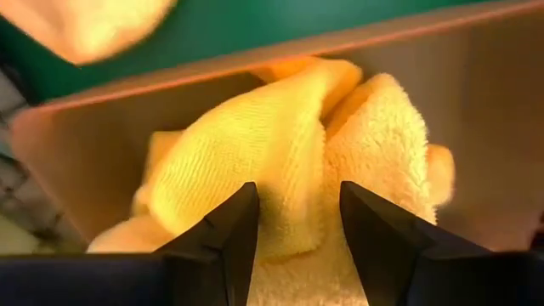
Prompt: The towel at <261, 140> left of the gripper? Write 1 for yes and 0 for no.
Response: 1

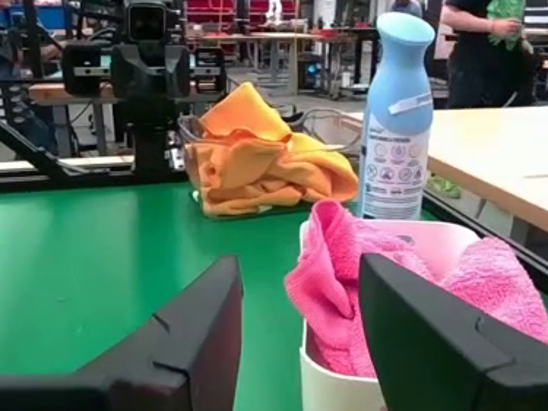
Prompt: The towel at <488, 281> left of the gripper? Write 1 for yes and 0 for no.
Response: 0

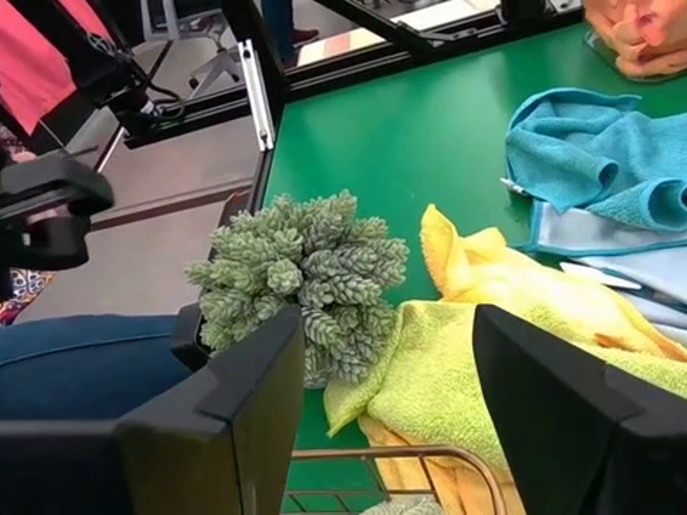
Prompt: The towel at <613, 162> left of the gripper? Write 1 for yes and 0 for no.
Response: 0

